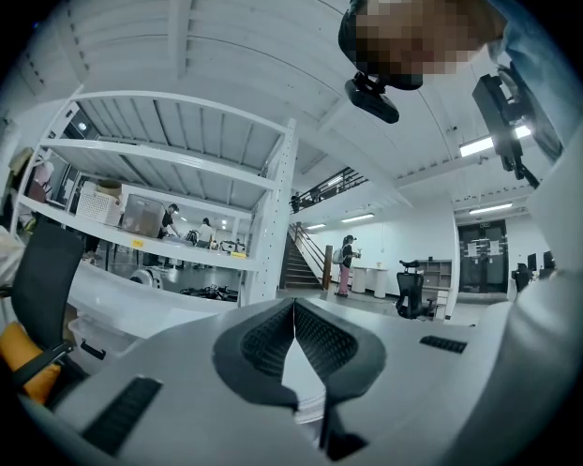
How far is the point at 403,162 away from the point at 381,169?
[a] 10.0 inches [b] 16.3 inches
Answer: [b] 16.3 inches
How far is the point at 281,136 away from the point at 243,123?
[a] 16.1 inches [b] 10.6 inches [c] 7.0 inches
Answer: [b] 10.6 inches
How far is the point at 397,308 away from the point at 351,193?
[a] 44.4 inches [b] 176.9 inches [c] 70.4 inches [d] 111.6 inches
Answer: [d] 111.6 inches
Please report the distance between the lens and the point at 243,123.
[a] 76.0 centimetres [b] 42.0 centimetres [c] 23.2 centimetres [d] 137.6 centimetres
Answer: [a] 76.0 centimetres
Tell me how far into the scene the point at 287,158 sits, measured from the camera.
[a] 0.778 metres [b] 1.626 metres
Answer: [a] 0.778 metres
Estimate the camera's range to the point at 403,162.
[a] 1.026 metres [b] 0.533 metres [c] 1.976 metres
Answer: [c] 1.976 metres
